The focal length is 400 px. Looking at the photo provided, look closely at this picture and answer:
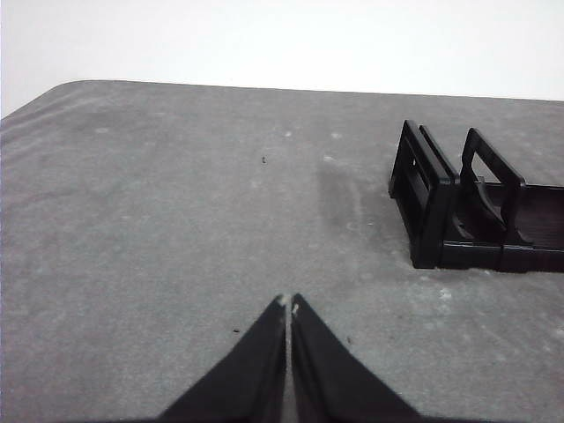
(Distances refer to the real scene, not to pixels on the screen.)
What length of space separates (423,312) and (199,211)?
0.210 meters

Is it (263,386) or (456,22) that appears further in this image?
(456,22)

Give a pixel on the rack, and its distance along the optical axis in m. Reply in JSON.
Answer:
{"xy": [476, 207], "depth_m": 0.367}

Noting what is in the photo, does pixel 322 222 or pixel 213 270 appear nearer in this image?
pixel 213 270

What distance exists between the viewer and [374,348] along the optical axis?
25.0cm

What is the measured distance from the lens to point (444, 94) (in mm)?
712

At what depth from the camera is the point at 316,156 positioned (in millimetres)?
481

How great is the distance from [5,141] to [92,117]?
0.111 meters

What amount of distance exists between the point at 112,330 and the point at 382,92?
0.605m

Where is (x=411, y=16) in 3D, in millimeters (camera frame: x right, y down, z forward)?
(197, -314, 645)

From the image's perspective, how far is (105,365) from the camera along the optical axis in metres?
0.232

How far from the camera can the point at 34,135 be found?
0.496 meters

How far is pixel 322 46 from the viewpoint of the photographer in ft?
2.199

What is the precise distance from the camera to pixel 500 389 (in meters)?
0.229

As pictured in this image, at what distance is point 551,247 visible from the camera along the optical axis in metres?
0.311

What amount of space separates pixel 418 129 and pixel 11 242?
0.349m

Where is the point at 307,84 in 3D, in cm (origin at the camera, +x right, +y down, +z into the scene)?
(3.4, -22.5, 70.5)

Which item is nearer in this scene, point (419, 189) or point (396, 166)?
point (419, 189)
